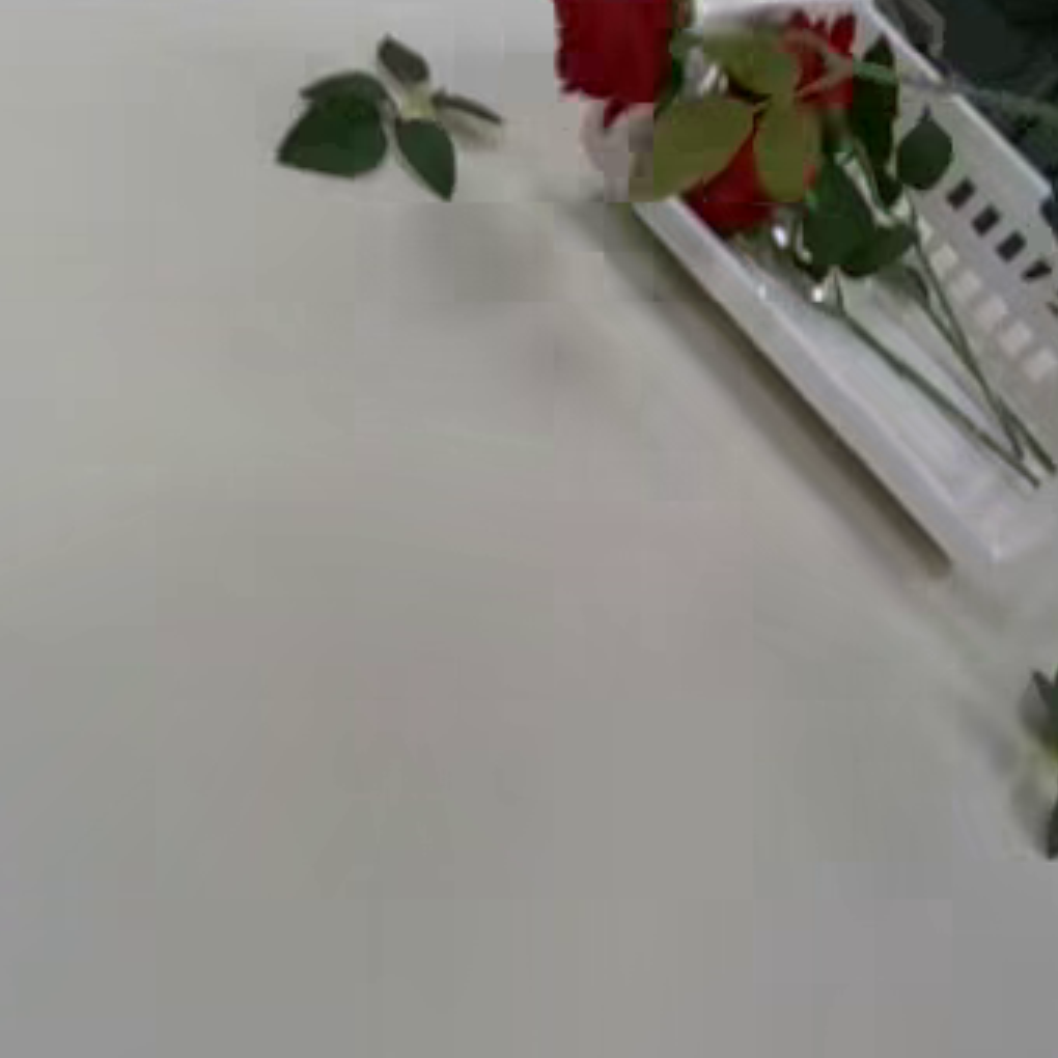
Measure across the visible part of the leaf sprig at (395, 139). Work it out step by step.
Actual span ≈ 9.1 cm
Edges: (312, 81), (455, 180)
Span in the image = sqrt((455 - 312)^2 + (180 - 81)^2) = 174 px
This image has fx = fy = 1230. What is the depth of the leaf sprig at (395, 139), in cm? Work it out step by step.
Depth = focal length * actual span / span in the image = 1230 * 9.1 / 174 = 64.3 cm
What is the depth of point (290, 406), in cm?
50.9
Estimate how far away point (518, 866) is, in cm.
43.4
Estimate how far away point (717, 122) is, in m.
0.623
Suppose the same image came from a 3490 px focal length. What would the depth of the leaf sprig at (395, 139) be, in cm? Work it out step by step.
Depth = focal length * actual span / span in the image = 3490 * 9.1 / 174 = 182.5 cm
